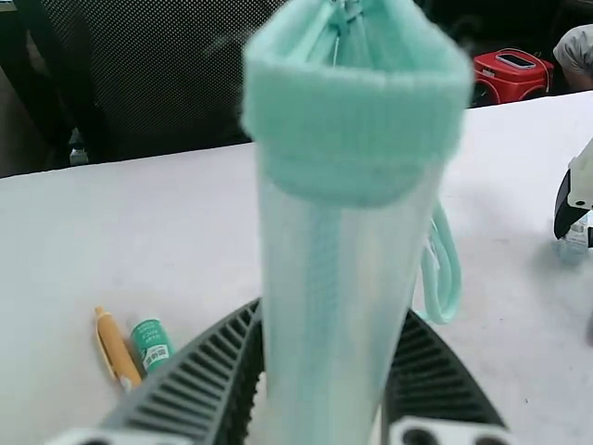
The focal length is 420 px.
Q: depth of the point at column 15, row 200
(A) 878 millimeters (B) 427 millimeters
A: B
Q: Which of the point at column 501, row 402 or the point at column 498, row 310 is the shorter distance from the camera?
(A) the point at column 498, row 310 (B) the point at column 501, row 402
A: B
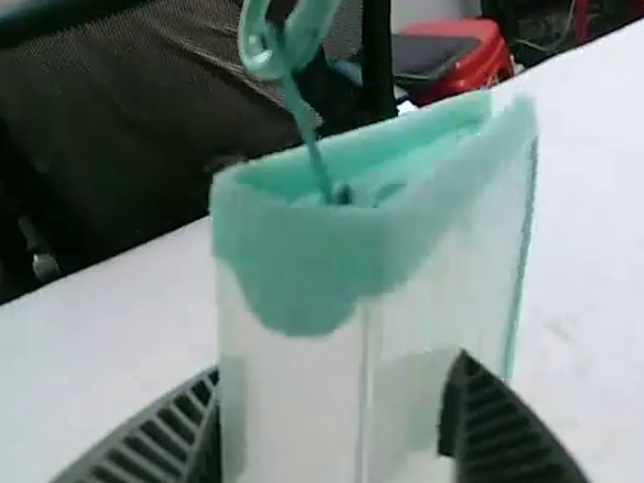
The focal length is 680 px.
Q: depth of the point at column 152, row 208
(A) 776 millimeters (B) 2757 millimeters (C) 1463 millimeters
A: A
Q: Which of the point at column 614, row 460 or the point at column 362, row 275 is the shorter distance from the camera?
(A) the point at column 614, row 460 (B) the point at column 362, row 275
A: B
